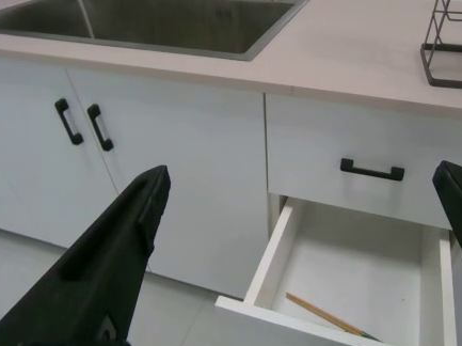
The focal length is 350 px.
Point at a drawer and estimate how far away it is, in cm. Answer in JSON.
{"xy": [362, 262], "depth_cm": 77.8}
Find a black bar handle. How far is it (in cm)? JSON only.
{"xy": [61, 105], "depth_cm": 68.2}
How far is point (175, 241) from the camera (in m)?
0.89
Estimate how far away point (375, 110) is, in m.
0.52
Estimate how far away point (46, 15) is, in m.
0.90
